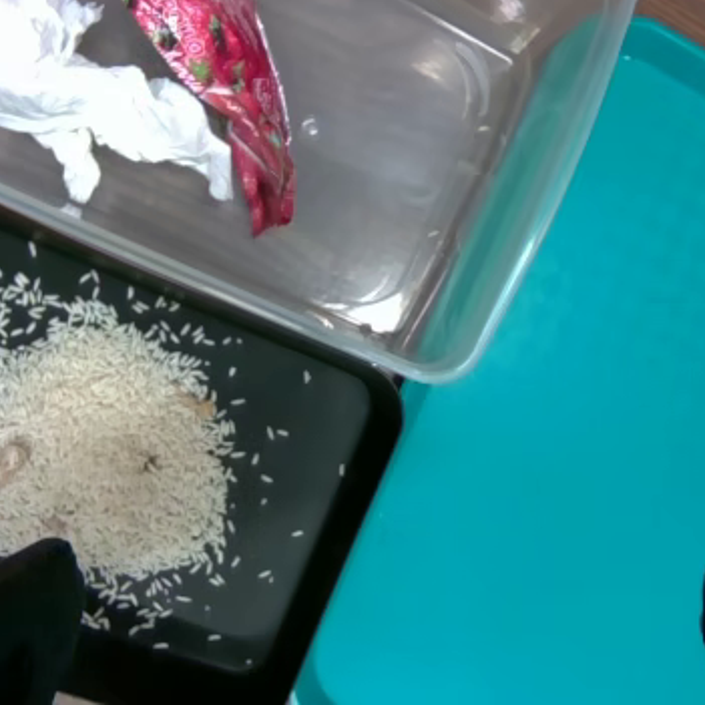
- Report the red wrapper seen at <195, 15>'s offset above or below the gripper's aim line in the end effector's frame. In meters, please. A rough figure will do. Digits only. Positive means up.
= 0.08
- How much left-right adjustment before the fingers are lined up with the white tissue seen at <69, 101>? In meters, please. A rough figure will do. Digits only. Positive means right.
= -0.14
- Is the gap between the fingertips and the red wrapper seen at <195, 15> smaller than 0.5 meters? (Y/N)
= Y.
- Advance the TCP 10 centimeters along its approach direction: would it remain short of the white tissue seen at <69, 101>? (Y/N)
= Y.
